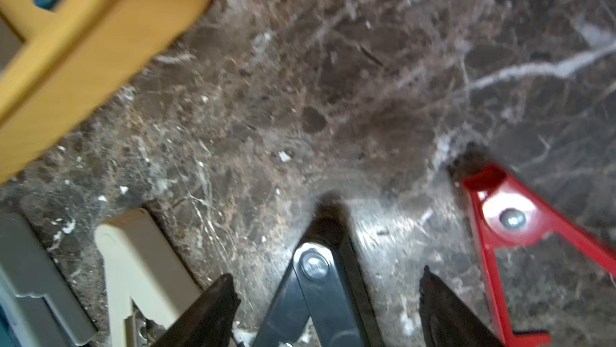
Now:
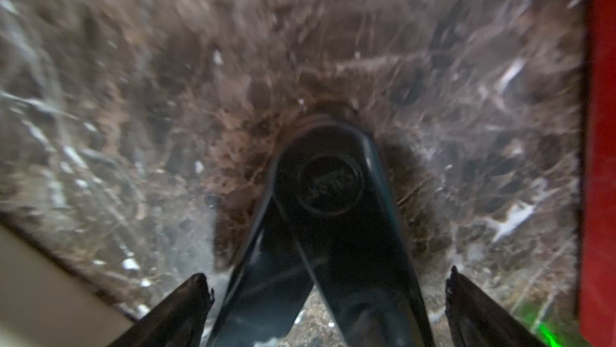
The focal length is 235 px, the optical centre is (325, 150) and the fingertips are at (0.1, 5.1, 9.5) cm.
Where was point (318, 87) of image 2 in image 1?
[323, 209]
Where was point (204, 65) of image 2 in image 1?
[272, 194]
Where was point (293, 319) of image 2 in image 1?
[299, 333]
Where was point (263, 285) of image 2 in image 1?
[286, 310]
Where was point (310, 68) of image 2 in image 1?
[319, 200]
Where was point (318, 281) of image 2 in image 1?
[311, 314]
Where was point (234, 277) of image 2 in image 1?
[272, 303]
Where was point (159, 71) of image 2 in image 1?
[252, 194]
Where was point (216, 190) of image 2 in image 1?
[270, 252]
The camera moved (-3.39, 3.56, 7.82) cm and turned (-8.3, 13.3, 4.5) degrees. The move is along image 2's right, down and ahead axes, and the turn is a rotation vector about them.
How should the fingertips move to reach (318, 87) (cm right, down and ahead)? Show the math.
In image 1: (323, 209)
Lens distortion: small, but non-square pixels can throw off triangulation
Estimated depth: about 8.0 cm
Right of the camera = (x - centre x) * depth / focal length = (318 - 325) * 8.0 / 235 = -0.2 cm
Down from the camera = (y - centre y) * depth / focal length = (87 - 150) * 8.0 / 235 = -2.1 cm
From the fingertips = (right, down, depth) - fingertips = (-0.2, -2.1, 8.0) - (0.1, 5.1, 9.5) = (-0.3, -7.2, -1.5) cm
Would the fingertips close on that exact spot? no
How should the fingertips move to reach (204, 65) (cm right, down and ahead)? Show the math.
In image 1: (272, 194)
Lens distortion: small, but non-square pixels can throw off triangulation
Estimated depth: about 7.7 cm
Right of the camera: about -3.9 cm
Down from the camera: about -2.6 cm
From the fingertips = (right, down, depth) - fingertips = (-3.9, -2.6, 7.7) - (0.1, 5.1, 9.5) = (-4.0, -7.7, -1.8) cm
Would the fingertips close on that exact spot? no
